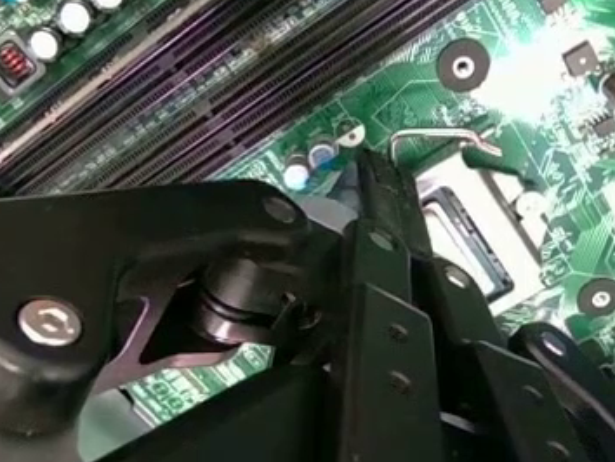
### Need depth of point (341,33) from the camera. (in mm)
around 147 mm

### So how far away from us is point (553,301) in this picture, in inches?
around 7.2 in

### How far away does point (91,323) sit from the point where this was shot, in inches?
around 3.0 in

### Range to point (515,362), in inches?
around 3.9 in

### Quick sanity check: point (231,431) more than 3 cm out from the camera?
yes

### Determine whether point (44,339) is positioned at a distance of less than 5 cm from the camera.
no

